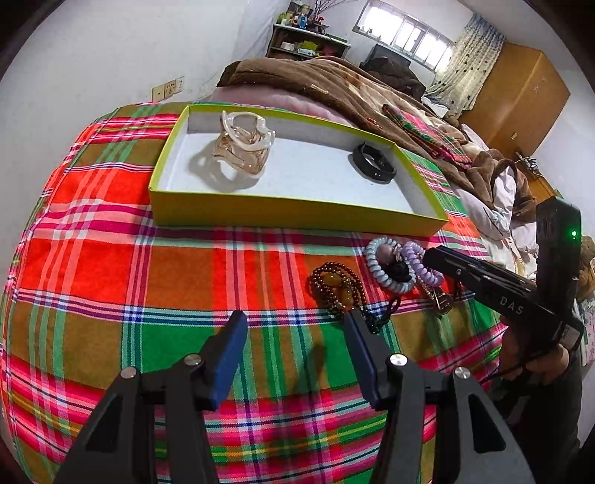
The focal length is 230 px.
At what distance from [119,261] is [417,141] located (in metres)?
0.77

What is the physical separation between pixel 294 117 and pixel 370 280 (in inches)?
8.02

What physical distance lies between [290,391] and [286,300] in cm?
5.7

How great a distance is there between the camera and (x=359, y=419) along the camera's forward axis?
0.11 meters

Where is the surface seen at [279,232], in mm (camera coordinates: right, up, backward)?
(-11, 18, -171)

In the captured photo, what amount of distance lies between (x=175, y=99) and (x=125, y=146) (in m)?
1.14

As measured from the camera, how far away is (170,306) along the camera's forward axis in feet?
0.39

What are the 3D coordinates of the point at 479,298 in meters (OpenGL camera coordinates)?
(0.135, -0.031, -0.123)

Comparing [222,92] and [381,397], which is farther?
[222,92]

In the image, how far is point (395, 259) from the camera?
0.18 m

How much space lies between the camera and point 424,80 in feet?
5.35

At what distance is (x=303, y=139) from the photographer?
0.26 meters

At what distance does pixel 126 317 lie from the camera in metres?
0.10

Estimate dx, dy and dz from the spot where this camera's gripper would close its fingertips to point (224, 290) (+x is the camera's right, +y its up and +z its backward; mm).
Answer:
(-42, 14, -5)

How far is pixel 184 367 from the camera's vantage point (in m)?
0.07

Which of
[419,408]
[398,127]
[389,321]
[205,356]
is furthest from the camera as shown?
[398,127]

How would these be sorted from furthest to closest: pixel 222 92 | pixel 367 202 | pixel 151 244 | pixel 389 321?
pixel 222 92
pixel 367 202
pixel 389 321
pixel 151 244

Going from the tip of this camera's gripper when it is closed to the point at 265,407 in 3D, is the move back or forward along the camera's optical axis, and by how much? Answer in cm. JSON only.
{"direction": "back", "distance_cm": 2.5}

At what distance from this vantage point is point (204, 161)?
0.19 metres

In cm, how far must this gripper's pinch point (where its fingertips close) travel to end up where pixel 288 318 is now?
0.9

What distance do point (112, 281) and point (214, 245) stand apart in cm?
7.6

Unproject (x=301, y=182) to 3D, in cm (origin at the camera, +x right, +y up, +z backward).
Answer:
(0.7, 7.0, -21.1)

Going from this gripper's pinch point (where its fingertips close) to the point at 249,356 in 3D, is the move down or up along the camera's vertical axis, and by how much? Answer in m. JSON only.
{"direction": "down", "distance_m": 0.022}

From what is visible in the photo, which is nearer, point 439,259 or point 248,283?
point 248,283

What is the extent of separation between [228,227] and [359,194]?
14.2cm

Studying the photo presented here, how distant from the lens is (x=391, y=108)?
0.63 metres

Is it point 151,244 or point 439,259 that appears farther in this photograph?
point 439,259
